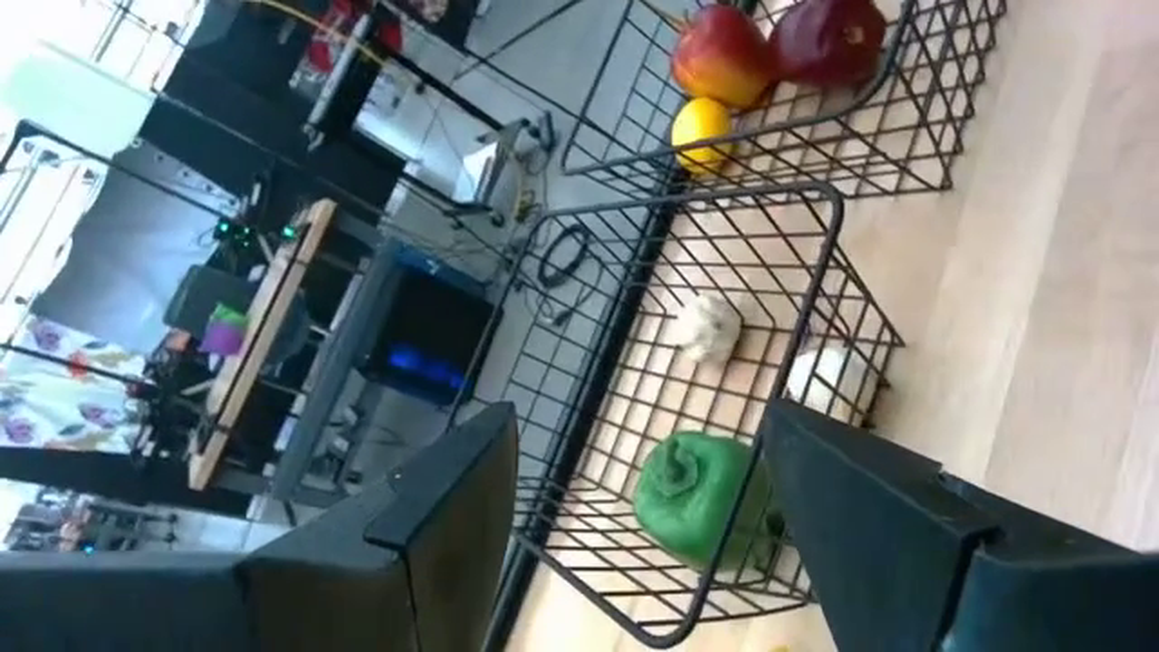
Input: So which is further, the lemon or the whitish bulb at x=707, y=328?
Output: the lemon
Input: How wide does the whitish bulb at x=707, y=328 measure? Measure in mm. No need to be exact.
Output: approx. 46 mm
